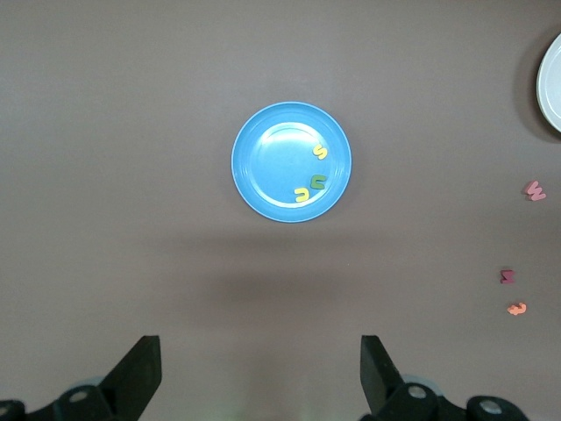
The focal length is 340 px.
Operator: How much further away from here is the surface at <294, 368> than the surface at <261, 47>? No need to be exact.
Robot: 10 centimetres behind.
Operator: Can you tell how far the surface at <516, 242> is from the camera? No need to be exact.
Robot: About 61 centimetres.
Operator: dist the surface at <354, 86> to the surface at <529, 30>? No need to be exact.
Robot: I'd say 30 centimetres.
